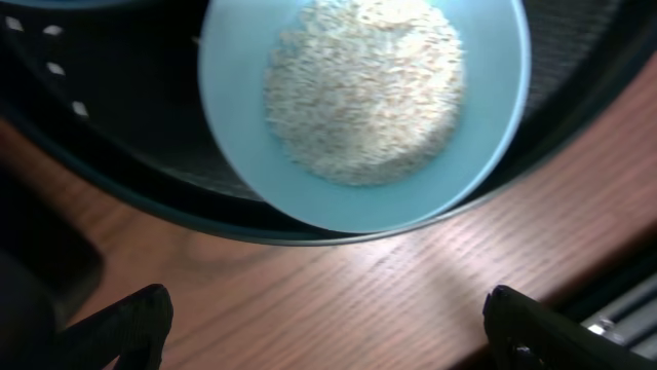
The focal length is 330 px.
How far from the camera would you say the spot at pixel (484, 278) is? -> Roughly 196 mm.
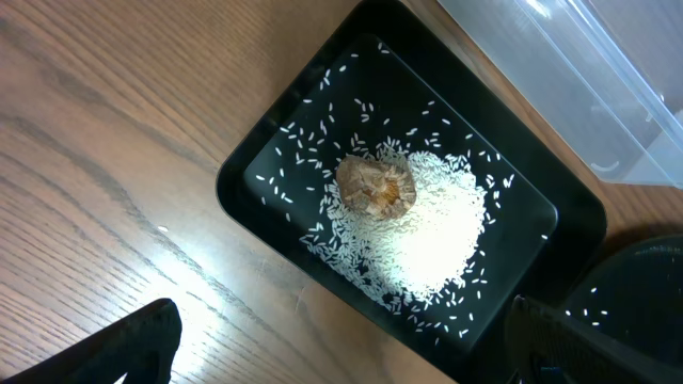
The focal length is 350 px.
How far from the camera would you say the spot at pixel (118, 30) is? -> Roughly 241 mm.
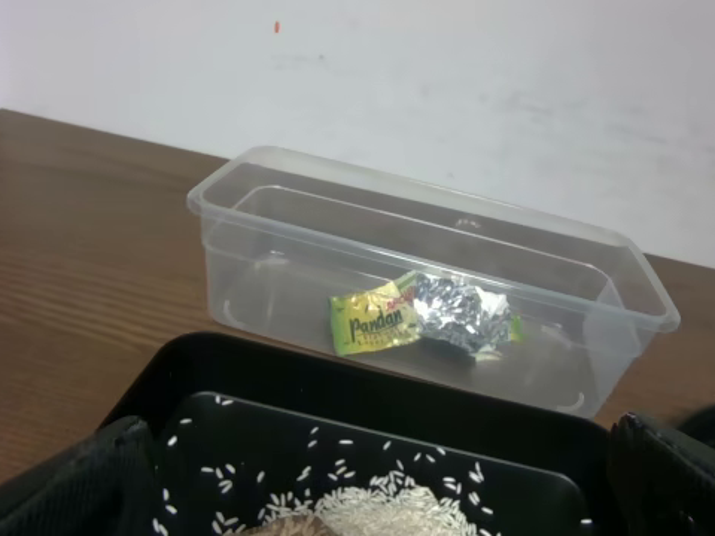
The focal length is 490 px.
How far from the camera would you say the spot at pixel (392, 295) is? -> Roughly 308 mm.
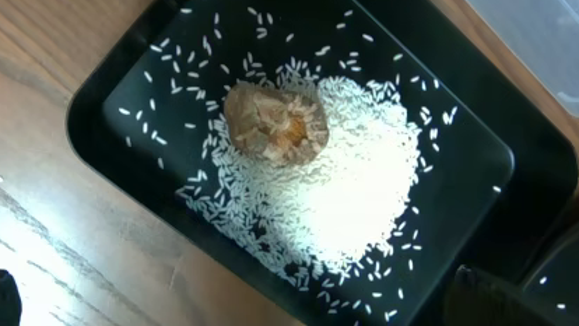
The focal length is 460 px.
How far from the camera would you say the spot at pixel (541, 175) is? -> Roughly 328 mm.
